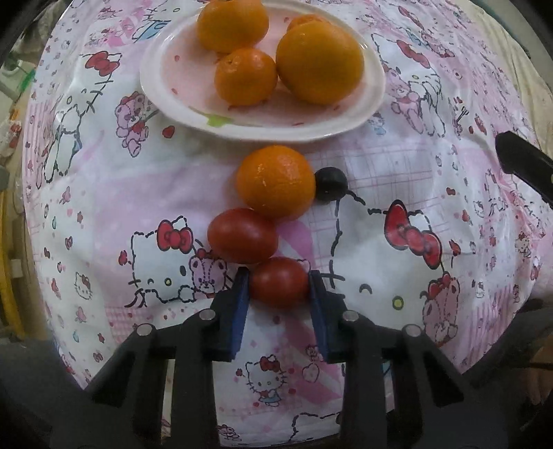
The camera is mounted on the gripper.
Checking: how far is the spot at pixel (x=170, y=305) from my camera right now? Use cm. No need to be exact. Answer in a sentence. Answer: The camera is separated from the spot at pixel (x=170, y=305) by 11 centimeters.
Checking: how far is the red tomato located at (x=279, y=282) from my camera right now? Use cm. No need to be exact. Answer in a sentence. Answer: The camera is separated from the red tomato located at (x=279, y=282) by 10 centimeters.
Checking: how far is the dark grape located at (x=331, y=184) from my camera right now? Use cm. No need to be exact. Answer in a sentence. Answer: The camera is separated from the dark grape located at (x=331, y=184) by 12 centimeters.
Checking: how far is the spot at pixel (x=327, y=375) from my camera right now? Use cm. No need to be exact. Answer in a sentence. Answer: The camera is separated from the spot at pixel (x=327, y=375) by 10 centimeters.
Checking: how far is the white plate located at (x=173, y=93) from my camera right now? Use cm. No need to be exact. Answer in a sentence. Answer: The camera is separated from the white plate located at (x=173, y=93) by 11 centimeters.
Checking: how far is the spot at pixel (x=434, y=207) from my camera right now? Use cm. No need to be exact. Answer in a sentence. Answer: The camera is separated from the spot at pixel (x=434, y=207) by 14 centimeters.
